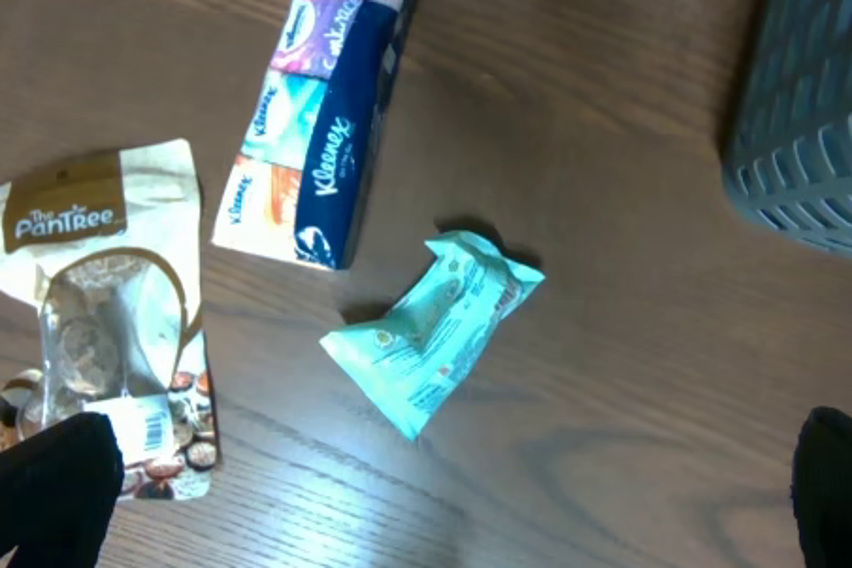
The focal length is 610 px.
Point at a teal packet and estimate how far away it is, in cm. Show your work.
Location: (409, 353)
Opposite edges: (364, 392), (501, 255)
Apparent size = √((501 - 364)² + (392 - 255)²) = 194 px
Actual size ≈ 11.5 cm
Depth = focal length · actual size / apparent size = 610 · 11.5 / 194 = 36.2 cm
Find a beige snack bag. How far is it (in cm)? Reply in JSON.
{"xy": [78, 238], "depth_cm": 36.1}
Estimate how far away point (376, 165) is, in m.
0.40
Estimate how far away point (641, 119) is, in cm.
40.2
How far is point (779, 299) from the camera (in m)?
0.39
